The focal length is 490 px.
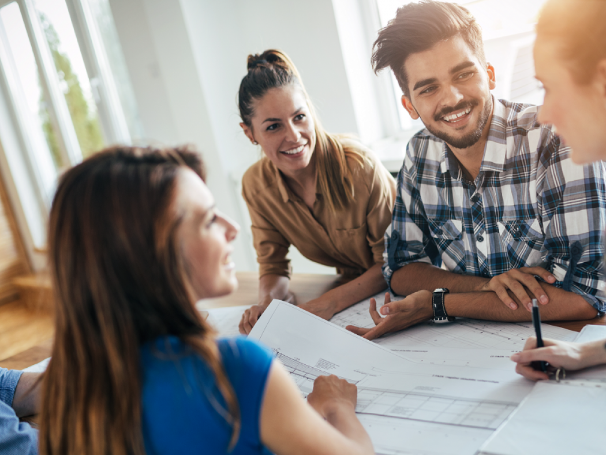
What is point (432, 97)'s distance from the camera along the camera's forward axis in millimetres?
1175

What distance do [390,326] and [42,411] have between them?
0.67 metres

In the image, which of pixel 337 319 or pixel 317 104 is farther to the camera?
pixel 317 104

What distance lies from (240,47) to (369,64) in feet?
2.41

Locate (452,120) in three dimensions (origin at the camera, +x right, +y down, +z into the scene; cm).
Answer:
(35, -25, 117)

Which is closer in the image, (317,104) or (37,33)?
(317,104)

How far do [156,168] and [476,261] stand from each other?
90cm

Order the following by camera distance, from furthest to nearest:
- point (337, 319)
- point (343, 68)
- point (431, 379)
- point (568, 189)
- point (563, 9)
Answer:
1. point (343, 68)
2. point (337, 319)
3. point (568, 189)
4. point (431, 379)
5. point (563, 9)

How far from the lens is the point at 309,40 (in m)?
2.33

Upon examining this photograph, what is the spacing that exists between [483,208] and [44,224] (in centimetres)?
95

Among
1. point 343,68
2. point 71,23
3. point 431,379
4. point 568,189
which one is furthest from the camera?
point 71,23

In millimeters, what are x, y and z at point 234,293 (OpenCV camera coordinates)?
(-215, 206, 1535)

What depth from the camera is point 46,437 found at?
63cm

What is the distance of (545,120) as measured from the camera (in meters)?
0.71

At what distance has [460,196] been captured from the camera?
123cm

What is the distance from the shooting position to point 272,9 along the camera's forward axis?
2.43m

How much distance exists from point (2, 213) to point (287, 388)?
172 inches

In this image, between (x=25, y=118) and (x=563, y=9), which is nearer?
(x=563, y=9)

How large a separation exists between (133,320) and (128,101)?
3.14 metres

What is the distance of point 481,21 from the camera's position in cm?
214

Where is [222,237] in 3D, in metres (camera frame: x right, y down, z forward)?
(-0.11, 0.01, 0.65)

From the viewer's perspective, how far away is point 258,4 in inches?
98.0

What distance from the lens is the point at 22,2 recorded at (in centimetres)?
352
